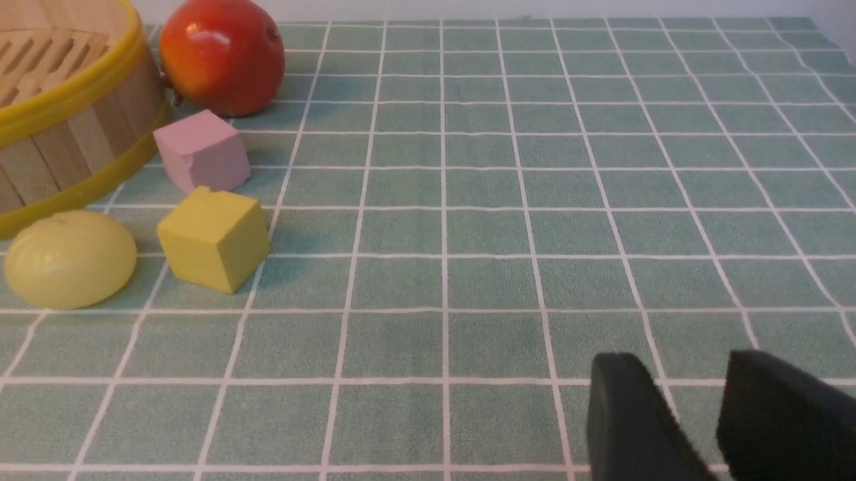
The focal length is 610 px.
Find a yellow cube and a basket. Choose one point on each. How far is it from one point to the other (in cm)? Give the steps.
Yellow cube: pixel (212, 231), depth ≈ 28.9 cm
Basket: pixel (84, 104), depth ≈ 33.3 cm
Offset in the image plane ≈ 11.1 cm
Depth offset = 33.3 − 28.9 = 4.4 cm
Straight-line distance = √(offset in the image plane² + depth offset²) = √(11.1² + 4.4²) = 11.9 cm
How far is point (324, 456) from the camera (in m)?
0.245
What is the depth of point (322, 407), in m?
0.261
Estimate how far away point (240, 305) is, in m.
0.303
